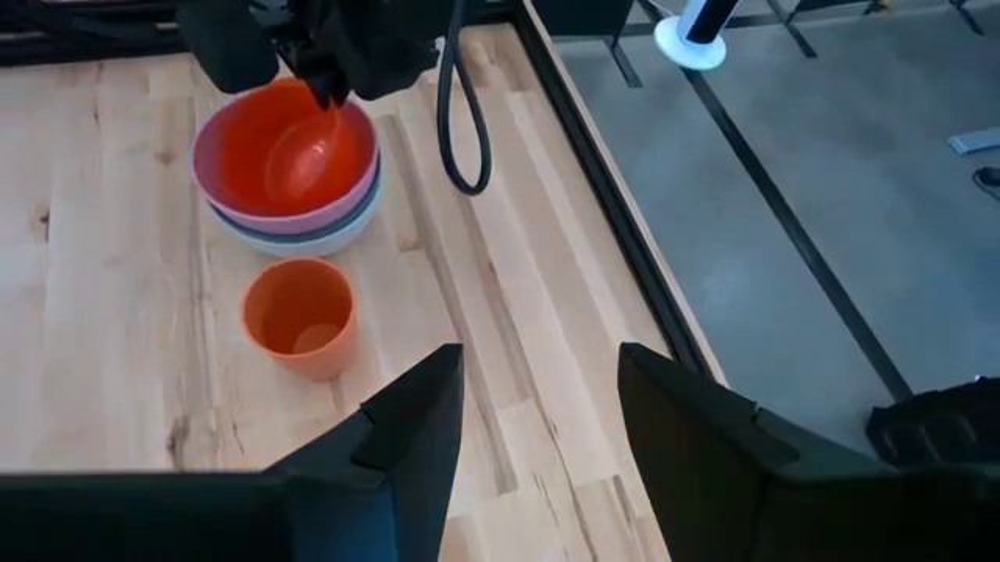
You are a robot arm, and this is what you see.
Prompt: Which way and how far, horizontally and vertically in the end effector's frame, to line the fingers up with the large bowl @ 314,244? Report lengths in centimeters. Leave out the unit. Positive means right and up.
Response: [-16.6, -6.7]

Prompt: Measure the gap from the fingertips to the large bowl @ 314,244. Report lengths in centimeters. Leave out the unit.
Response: 36.3

